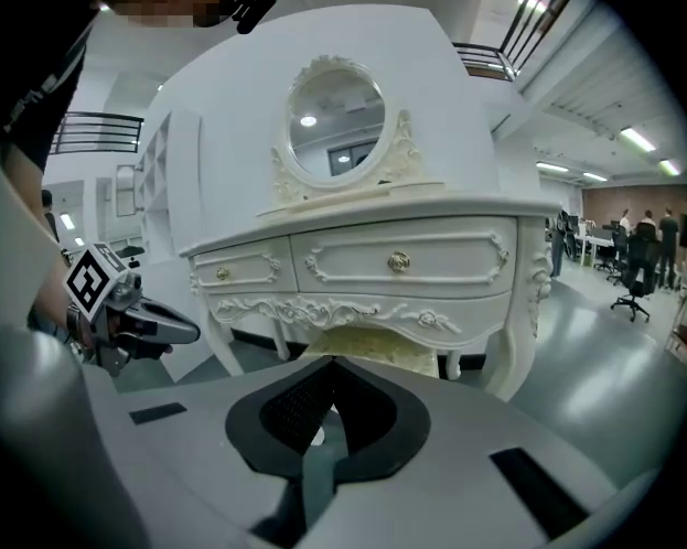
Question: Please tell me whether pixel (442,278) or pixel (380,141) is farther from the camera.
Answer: pixel (380,141)

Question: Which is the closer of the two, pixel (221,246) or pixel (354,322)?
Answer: pixel (354,322)

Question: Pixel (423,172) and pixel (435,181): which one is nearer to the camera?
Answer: pixel (435,181)

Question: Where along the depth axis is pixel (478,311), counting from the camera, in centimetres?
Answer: 21.1 centimeters

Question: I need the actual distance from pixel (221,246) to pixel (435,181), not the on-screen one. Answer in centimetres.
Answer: 60.6 centimeters

